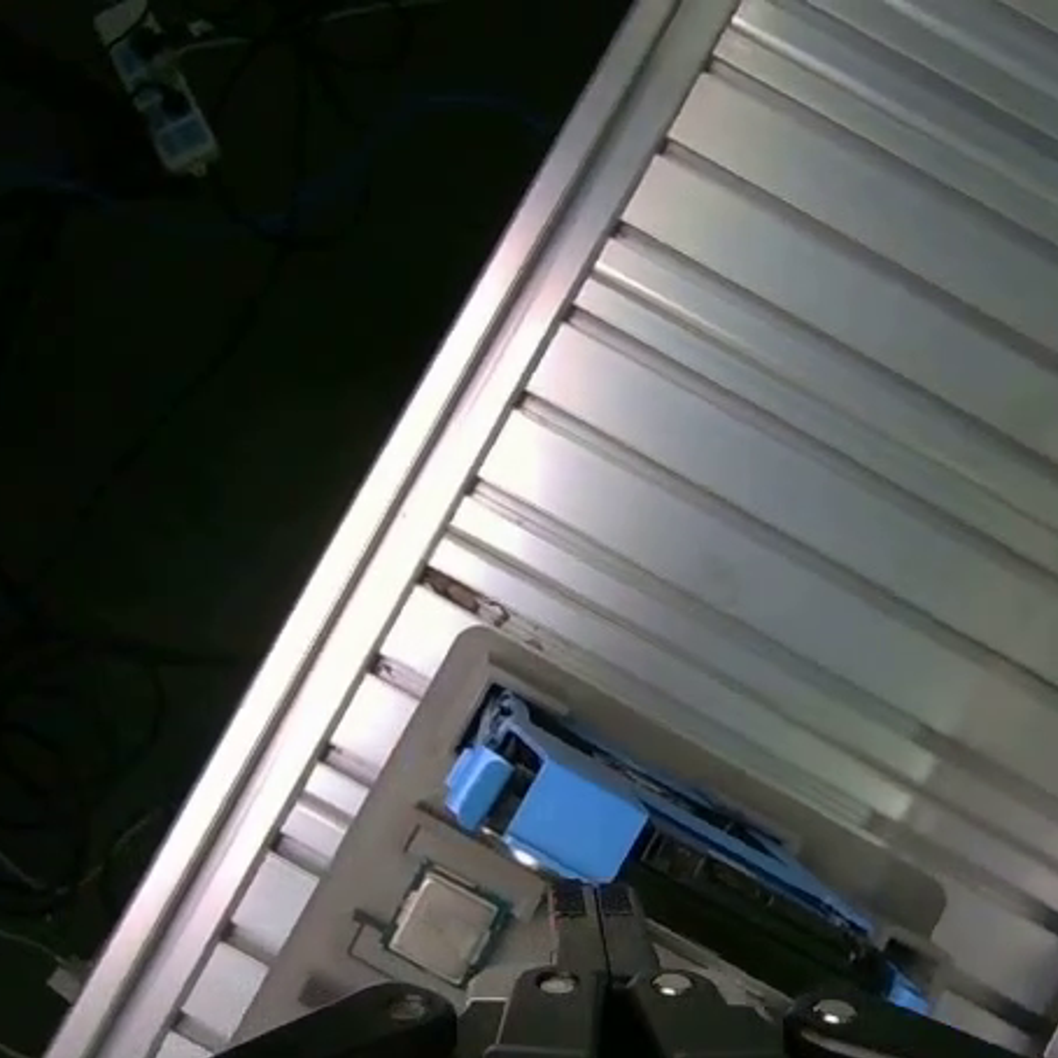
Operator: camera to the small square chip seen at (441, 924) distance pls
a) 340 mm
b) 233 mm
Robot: a
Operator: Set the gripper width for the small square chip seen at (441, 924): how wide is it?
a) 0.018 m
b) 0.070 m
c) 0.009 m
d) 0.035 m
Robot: d
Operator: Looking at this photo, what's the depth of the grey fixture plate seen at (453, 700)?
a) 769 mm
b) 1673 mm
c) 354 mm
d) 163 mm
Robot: c
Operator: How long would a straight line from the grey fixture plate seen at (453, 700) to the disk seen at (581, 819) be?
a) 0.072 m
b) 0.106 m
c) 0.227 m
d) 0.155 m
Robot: d
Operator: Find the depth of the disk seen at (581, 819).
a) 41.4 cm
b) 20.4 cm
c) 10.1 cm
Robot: b
